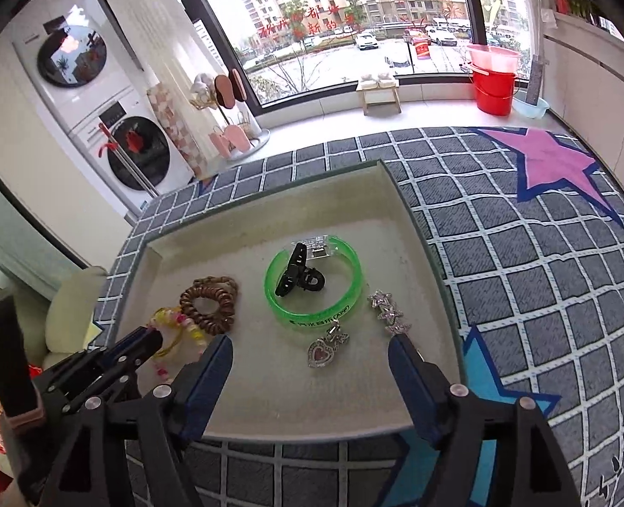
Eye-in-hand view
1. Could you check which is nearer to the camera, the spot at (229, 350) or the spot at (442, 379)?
the spot at (442, 379)
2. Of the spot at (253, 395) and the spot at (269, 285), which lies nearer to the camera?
the spot at (253, 395)
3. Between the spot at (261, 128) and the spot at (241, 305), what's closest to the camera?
the spot at (241, 305)
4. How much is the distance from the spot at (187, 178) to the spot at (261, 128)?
68.4 cm
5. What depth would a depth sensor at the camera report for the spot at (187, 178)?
166.9 cm
